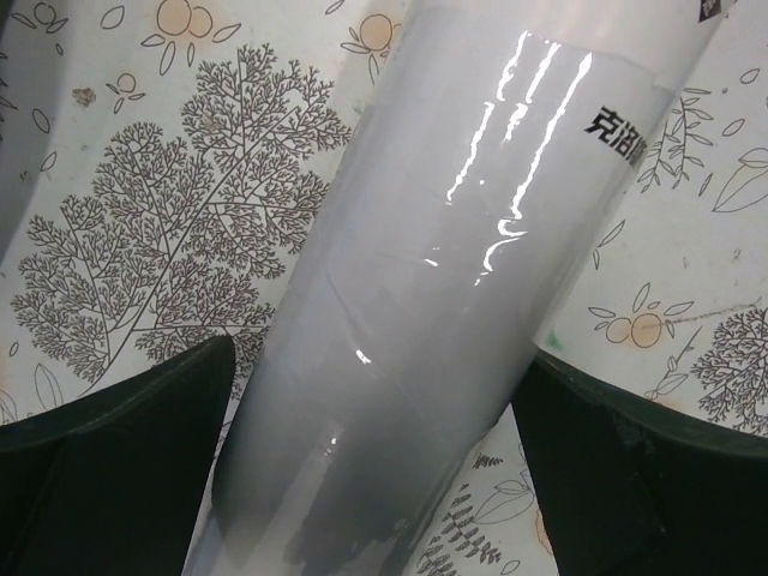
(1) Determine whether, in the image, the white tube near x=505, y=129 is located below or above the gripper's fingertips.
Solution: above
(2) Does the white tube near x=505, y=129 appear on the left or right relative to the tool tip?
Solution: right
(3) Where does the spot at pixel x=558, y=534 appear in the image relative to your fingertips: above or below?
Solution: below
